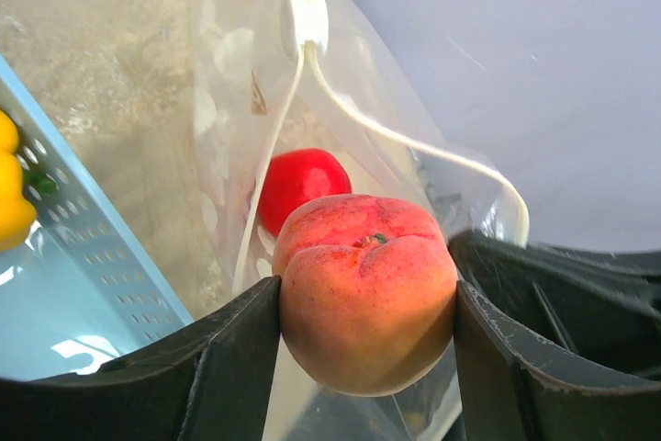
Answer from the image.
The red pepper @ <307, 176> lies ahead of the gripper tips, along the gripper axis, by 15 centimetres.
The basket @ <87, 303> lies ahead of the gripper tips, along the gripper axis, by 5 centimetres.
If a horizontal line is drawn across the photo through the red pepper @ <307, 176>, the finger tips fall below it.
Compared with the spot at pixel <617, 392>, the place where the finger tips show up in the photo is higher.
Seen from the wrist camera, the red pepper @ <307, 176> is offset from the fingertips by 5 centimetres left.
